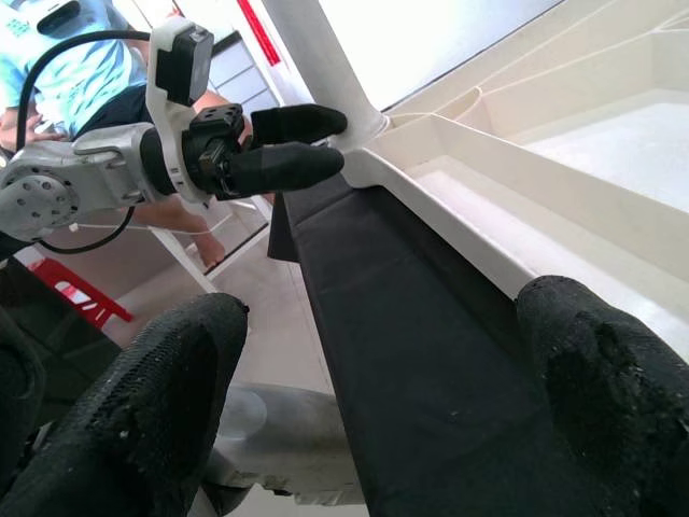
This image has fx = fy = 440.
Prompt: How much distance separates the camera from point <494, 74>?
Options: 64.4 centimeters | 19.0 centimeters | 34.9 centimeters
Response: 34.9 centimeters

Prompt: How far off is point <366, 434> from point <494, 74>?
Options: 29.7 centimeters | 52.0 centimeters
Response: 29.7 centimeters

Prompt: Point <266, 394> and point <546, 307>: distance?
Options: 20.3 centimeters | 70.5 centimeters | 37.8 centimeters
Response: 37.8 centimeters

